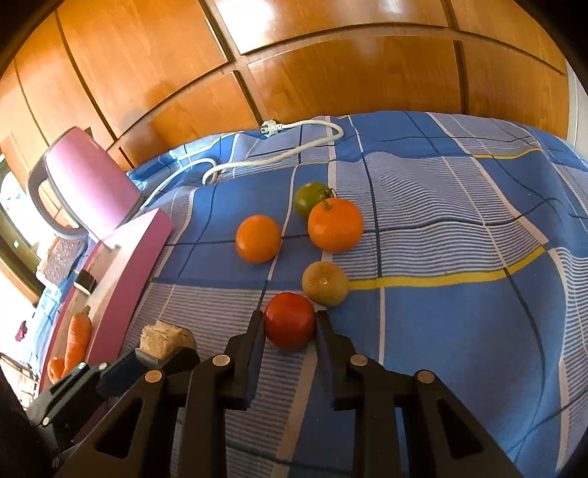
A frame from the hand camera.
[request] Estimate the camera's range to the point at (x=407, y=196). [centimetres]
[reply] 17.0 cm
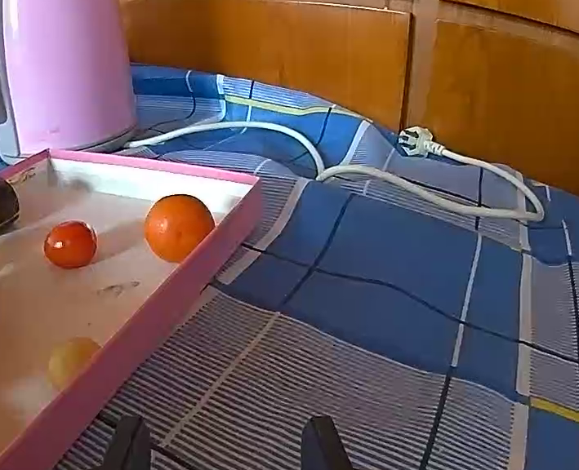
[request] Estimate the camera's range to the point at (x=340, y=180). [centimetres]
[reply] 38.6 cm
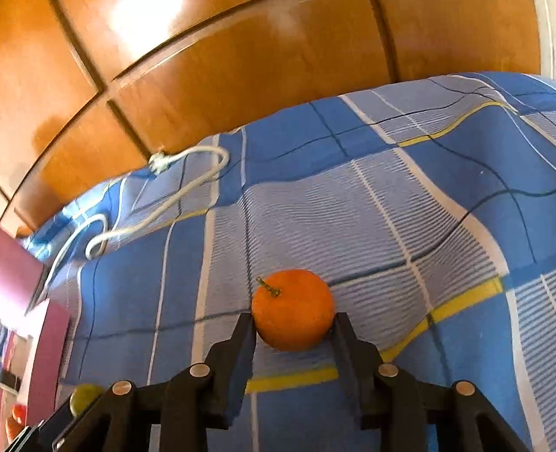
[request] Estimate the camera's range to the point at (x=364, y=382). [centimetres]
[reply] 6.9 cm
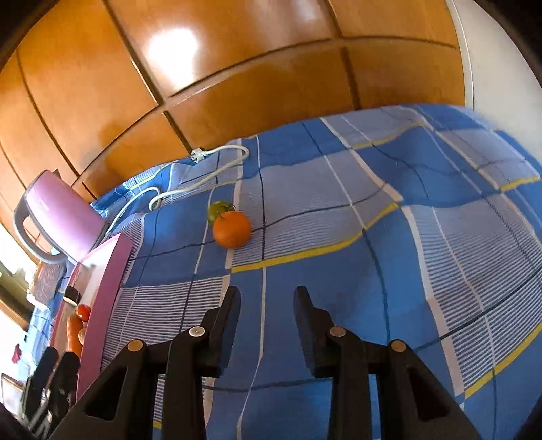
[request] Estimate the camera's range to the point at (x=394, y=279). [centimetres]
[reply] 12.4 cm
